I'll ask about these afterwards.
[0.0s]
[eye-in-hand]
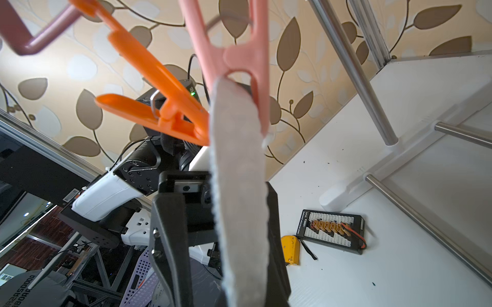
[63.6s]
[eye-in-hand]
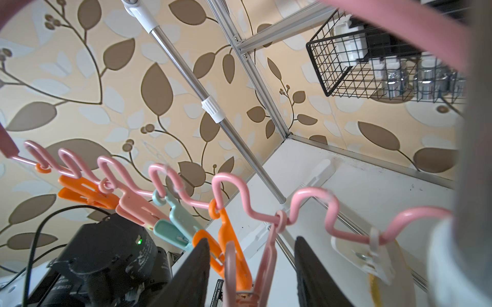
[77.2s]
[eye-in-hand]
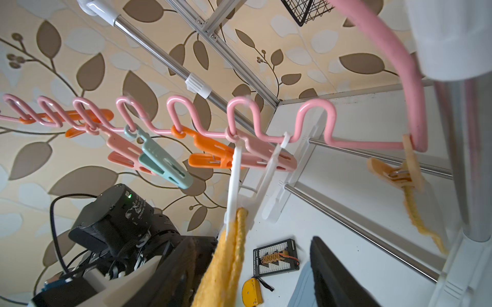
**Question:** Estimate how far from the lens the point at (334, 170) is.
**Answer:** 480 millimeters

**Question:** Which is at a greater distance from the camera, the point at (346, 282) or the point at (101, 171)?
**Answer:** The point at (101, 171)

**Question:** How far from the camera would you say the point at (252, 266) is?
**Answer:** 536 millimeters

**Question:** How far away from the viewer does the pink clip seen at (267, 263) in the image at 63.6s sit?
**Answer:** 90 millimeters

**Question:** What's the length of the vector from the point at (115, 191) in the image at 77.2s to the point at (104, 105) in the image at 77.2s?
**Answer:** 452 millimeters

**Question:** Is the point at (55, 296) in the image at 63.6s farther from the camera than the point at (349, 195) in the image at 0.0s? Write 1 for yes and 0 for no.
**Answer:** 0

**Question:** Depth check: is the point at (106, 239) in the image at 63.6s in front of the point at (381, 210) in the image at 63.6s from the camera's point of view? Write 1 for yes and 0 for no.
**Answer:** 1

